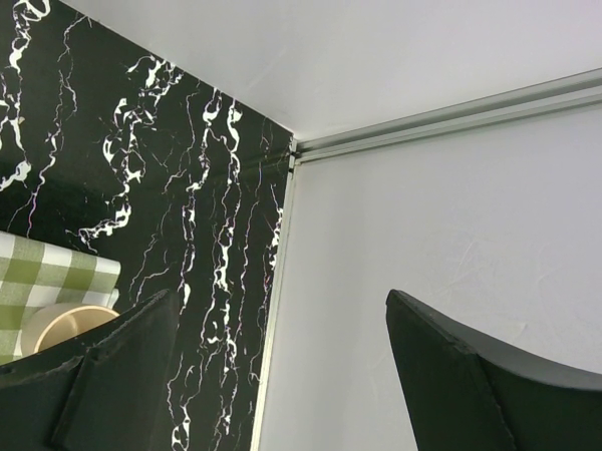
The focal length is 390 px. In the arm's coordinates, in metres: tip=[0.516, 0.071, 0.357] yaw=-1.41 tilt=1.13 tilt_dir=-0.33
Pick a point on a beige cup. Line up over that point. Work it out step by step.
Beige cup: pixel (78, 321)
Going straight down, the gripper lands at: (49, 280)
Offset right in the image ≈ 0.028 m
Offset up in the image ≈ -0.043 m
Image right, in the arm's axes = (cos(yaw), sin(yaw)) = (cos(-1.41), sin(-1.41)) = (0.160, -0.987)
Image up, in the arm's axes = (-sin(yaw), cos(yaw)) = (0.987, 0.160)
Move = offset right × image right + offset up × image up = 0.028 × (0.160, -0.987) + (-0.043) × (0.987, 0.160) = (-0.038, -0.035) m
Goal = tip + move = (0.516, 0.071) + (-0.038, -0.035) = (0.478, 0.036) m
Length of the move = √((-0.038)² + (-0.035)²) = 0.052 m
Lined up to begin with (within 0.02 m)? 0.052 ≥ 0.02, so no
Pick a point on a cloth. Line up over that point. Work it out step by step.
Cloth: pixel (14, 276)
Going straight down, the gripper lands at: (49, 280)
Offset right in the image ≈ -0.030 m
Offset up in the image ≈ 0.005 m
Image right, in the arm's axes = (cos(yaw), sin(yaw)) = (cos(-1.41), sin(-1.41)) = (0.160, -0.987)
Image up, in the arm's axes = (-sin(yaw), cos(yaw)) = (0.987, 0.160)
Move = offset right × image right + offset up × image up = -0.030 × (0.160, -0.987) + 0.005 × (0.987, 0.160) = (0.000, 0.030) m
Goal = tip + move = (0.516, 0.071) + (0.000, 0.030) = (0.516, 0.101) m
Length of the move = √(0.000² + 0.030²) = 0.030 m
Lined up to begin with (within 0.02 m)? 0.030 ≥ 0.02, so no
